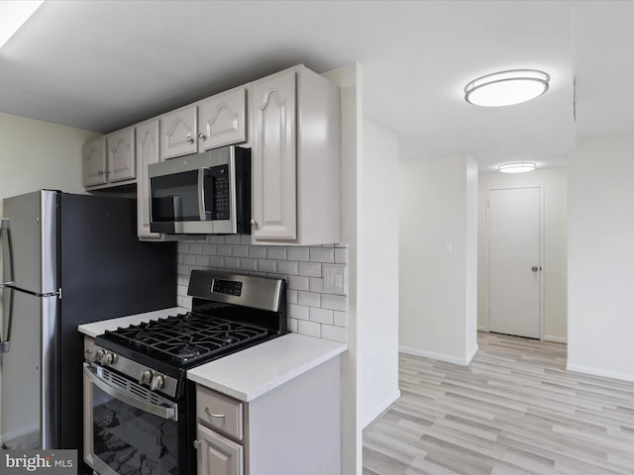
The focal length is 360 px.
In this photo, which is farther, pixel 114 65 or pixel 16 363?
pixel 16 363

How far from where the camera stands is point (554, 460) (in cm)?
228

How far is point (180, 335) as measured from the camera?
185cm

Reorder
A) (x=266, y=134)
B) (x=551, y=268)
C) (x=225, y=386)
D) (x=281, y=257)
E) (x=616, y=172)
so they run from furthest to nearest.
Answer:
(x=551, y=268) > (x=616, y=172) > (x=281, y=257) > (x=266, y=134) > (x=225, y=386)

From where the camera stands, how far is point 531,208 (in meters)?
4.93

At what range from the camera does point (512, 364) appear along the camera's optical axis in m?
3.96

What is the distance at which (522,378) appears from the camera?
356cm

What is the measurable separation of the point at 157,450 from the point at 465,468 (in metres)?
1.82

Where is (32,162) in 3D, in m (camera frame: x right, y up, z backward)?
(-2.03, 0.53, -2.54)

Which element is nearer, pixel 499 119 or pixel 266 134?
pixel 266 134

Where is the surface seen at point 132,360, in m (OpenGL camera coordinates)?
(-0.86, -0.58, -1.66)

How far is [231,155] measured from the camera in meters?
1.68

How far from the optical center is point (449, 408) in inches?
117

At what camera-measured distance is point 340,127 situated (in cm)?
181

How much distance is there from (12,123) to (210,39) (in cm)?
188

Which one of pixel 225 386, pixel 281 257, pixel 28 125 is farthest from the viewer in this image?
pixel 28 125

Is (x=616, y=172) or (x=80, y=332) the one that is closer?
(x=80, y=332)

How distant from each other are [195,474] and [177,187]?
137cm

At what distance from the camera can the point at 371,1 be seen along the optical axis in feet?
4.22

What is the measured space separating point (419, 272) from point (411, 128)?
1881 mm

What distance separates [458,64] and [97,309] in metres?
2.49

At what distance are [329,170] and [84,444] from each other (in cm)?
212

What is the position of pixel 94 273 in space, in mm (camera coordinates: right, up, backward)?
(-1370, -223, -2191)
